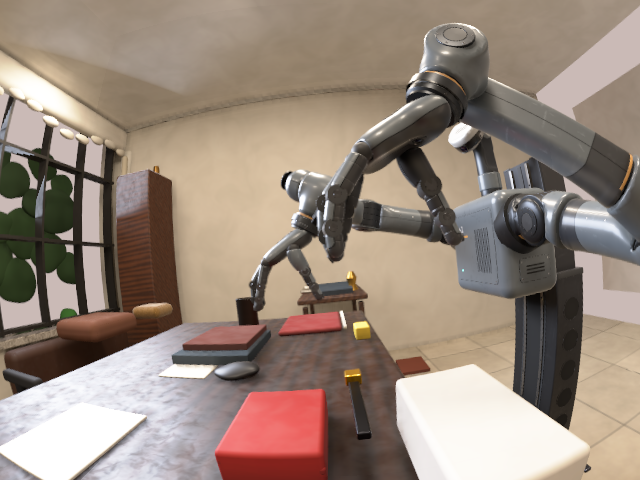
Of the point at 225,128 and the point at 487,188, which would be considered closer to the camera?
the point at 487,188

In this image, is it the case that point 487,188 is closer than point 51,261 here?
Yes

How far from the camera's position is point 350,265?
308.8 centimetres

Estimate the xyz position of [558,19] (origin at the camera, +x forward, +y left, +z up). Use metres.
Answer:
(1.643, -2.250, 2.080)

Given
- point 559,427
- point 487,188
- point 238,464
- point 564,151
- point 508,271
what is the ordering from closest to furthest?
point 559,427 < point 564,151 < point 238,464 < point 508,271 < point 487,188

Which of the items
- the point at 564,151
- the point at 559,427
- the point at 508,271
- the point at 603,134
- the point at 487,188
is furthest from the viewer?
the point at 603,134

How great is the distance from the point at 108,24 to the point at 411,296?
3.798 meters

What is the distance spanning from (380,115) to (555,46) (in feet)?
7.434

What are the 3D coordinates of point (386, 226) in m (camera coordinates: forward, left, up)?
(0.887, -0.199, 0.040)

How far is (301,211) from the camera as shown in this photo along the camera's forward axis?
58.1 cm

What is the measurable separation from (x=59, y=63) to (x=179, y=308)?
2.872 m

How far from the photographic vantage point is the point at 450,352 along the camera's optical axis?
103.51 inches

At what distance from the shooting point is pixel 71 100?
214.5 cm

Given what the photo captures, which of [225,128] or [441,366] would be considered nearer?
[441,366]

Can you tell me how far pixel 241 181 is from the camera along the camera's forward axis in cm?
317.2

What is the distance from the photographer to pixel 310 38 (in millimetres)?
2269

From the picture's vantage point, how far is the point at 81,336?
142.6 cm

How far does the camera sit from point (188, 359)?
792 millimetres

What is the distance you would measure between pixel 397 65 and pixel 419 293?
8.058 feet

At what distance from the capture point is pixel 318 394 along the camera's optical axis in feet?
1.516

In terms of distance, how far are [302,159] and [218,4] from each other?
71.92 inches

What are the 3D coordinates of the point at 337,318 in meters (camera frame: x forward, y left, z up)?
(1.276, -0.076, -0.341)

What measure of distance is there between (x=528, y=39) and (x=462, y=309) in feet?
9.912
